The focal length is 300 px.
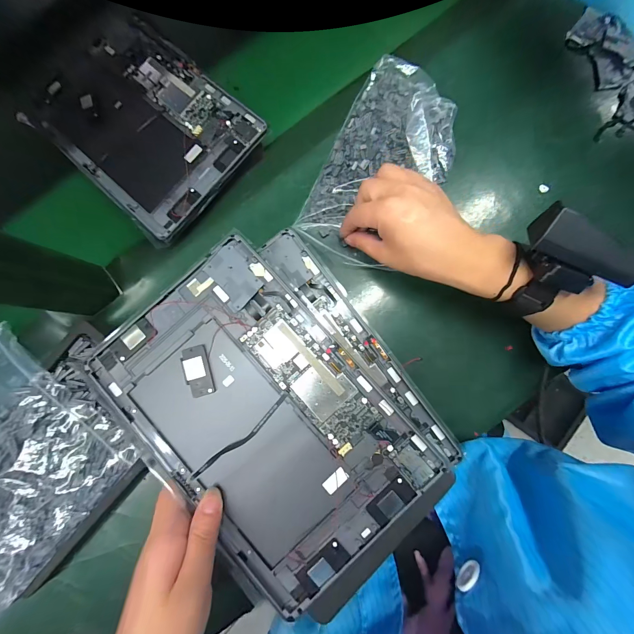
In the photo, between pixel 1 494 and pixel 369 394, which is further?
pixel 1 494

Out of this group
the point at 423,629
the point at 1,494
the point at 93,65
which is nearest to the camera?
the point at 423,629

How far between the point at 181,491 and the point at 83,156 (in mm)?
371

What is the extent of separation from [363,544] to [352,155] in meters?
0.36

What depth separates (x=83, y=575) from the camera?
317mm

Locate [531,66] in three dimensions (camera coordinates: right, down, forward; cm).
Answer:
(24.4, -28.4, 34.2)

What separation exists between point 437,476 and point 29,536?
1.285 ft

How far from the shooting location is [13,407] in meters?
0.31

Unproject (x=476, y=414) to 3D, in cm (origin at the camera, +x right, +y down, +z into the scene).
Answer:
(16.5, 10.1, 31.5)

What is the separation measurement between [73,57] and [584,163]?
600 mm

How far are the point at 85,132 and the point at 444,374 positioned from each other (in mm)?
480

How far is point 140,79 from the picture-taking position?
1.136ft

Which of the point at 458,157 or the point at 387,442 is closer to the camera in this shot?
the point at 387,442

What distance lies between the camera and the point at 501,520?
19.4cm

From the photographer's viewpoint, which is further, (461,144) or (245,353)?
(461,144)

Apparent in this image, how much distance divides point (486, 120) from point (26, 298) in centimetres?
48.7

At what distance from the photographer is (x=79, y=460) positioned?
0.31m

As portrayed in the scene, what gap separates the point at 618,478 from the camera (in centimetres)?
20.5

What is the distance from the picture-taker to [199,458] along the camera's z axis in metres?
0.24

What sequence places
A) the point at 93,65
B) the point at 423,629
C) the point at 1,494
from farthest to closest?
the point at 93,65
the point at 1,494
the point at 423,629

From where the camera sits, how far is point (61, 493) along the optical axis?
30.4 centimetres

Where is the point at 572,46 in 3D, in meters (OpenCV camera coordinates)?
(0.286, -0.303, 0.337)

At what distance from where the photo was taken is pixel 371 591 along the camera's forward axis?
233 millimetres
